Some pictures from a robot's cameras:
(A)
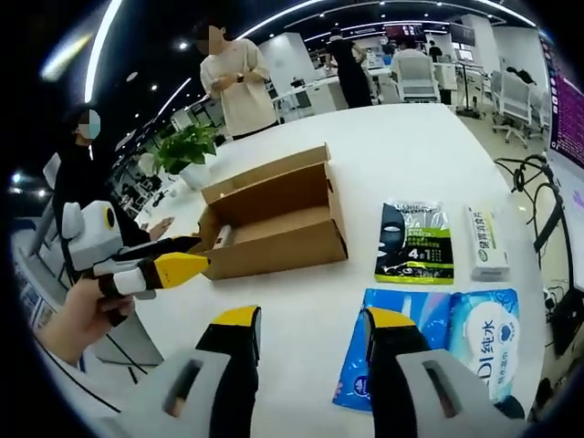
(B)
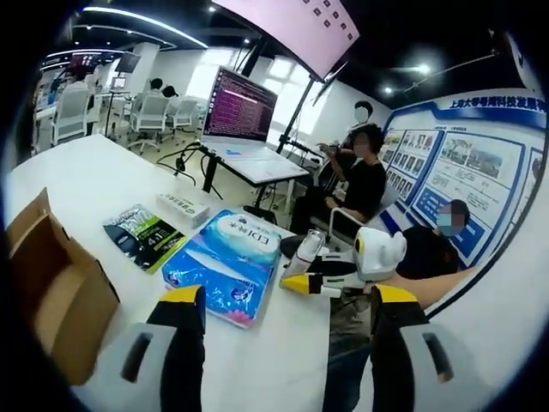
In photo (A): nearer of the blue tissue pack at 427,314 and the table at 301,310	blue tissue pack
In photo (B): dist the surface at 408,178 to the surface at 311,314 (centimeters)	247.1
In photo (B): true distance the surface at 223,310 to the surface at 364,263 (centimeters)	20.4
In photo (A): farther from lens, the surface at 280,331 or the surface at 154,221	surface at 154,221
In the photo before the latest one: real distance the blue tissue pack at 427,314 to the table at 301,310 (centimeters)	17.2
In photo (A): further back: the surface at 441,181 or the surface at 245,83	surface at 245,83
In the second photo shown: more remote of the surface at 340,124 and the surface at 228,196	surface at 340,124
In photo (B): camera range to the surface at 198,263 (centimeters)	21.6
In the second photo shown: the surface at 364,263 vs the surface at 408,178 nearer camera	surface at 364,263
